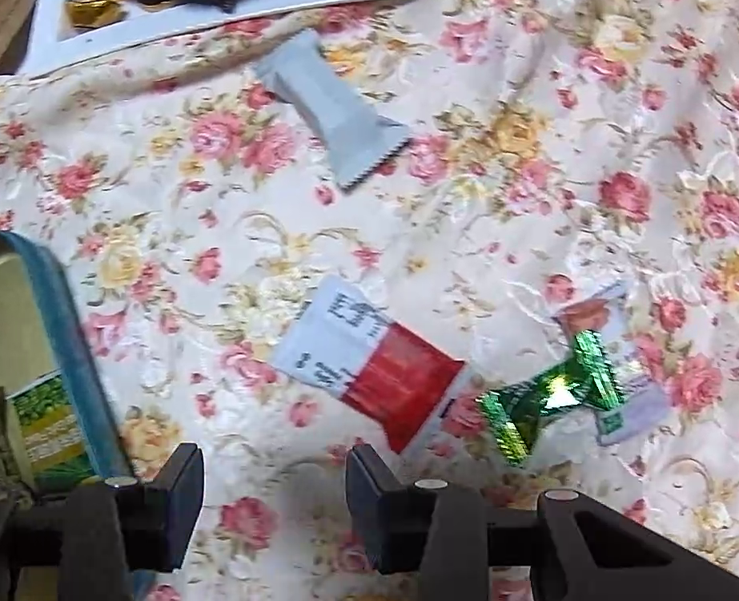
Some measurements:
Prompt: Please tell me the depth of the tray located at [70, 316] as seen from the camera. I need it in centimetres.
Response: 26.1

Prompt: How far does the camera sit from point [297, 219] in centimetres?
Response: 26.9

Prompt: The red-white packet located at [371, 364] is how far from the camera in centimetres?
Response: 24.3

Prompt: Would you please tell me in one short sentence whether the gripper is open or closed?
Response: The gripper is open.

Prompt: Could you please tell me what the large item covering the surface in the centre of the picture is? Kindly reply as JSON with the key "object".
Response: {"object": "floral cloth"}

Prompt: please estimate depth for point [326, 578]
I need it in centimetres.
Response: 23.7

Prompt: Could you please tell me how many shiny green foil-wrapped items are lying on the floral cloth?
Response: Just one

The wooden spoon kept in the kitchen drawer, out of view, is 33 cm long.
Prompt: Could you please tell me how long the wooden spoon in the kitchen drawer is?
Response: The wooden spoon is 33 cm long.

